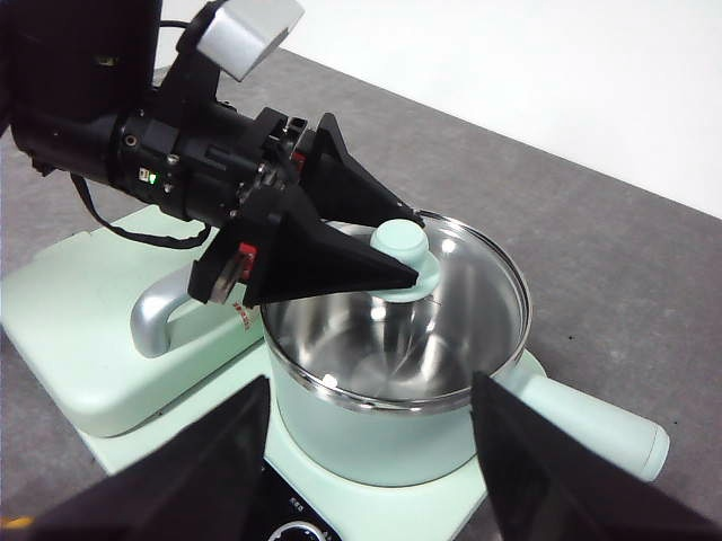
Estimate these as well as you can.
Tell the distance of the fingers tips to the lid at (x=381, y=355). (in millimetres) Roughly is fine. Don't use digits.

two hundred eleven millimetres

